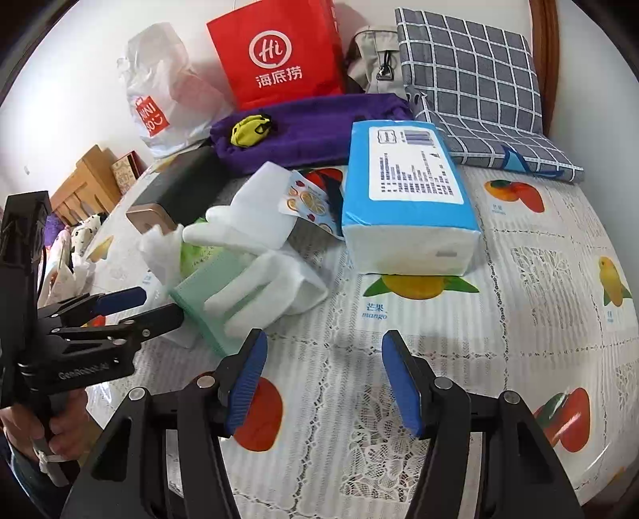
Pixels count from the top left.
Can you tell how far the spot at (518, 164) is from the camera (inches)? It's 8.5in away.
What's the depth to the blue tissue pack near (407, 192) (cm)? 14.7cm.
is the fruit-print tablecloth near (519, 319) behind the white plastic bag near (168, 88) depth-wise no
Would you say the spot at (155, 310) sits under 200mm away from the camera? yes
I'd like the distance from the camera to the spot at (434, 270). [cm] Estimated at 16.8cm.
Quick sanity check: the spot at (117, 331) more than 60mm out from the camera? yes
